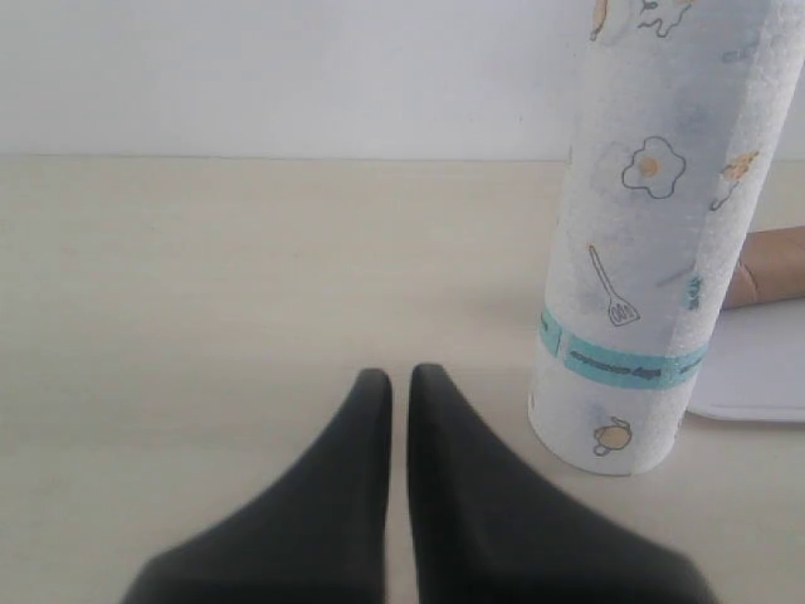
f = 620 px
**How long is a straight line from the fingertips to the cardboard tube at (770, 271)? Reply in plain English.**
The fingertips are 40.6 centimetres from the cardboard tube at (770, 271).

